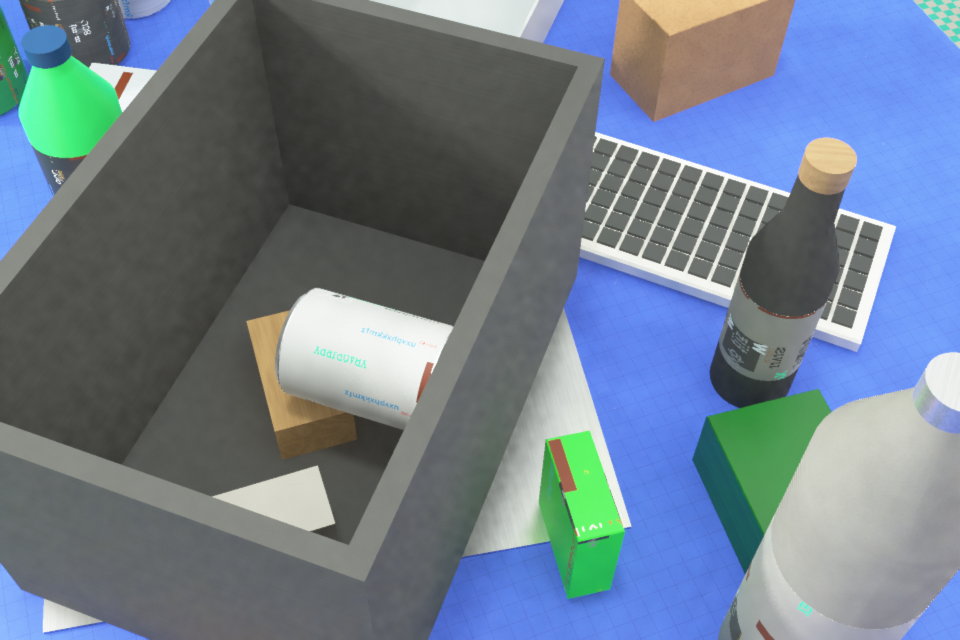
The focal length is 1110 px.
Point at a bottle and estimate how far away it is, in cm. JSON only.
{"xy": [784, 283], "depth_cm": 70.5}
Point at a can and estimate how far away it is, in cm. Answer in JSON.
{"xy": [357, 356], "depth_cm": 70.2}
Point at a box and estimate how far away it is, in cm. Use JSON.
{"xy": [580, 514], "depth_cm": 66.7}
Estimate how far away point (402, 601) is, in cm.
59.2
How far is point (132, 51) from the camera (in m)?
1.050
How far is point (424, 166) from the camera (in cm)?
83.1
